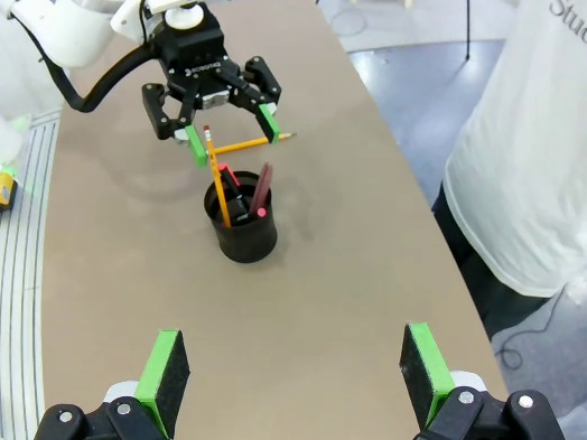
<question>distance camera the point at (x=465, y=7)
Roughly is fine. Write numbers in words.</question>
<answer>Two hundred fifty-six centimetres</answer>
<question>distance camera the point at (x=409, y=16)
Roughly is fine. Write numbers in words.</question>
<answer>Two hundred forty-eight centimetres</answer>
<question>distance camera the point at (x=443, y=64)
Roughly is fine. Write numbers in words.</question>
<answer>Two hundred nineteen centimetres</answer>
<question>distance camera the point at (x=444, y=34)
Roughly is fine. Write numbers in words.</question>
<answer>Two hundred thirty-six centimetres</answer>
<question>distance camera the point at (x=316, y=116)
Roughly is fine. Write numbers in words.</question>
<answer>Sixty-eight centimetres</answer>
<question>distance camera the point at (x=549, y=78)
Roughly is fine. Write numbers in words.</question>
<answer>Forty-one centimetres</answer>
<question>What is the direct line distance between the point at (x=443, y=64) and the point at (x=549, y=78)? Roughly is fine. Write numbers in words.</question>
<answer>Two hundred two centimetres</answer>
<question>Range to the point at (x=502, y=166)? Roughly is fine. Write numbers in words.</question>
<answer>Fifty-three centimetres</answer>
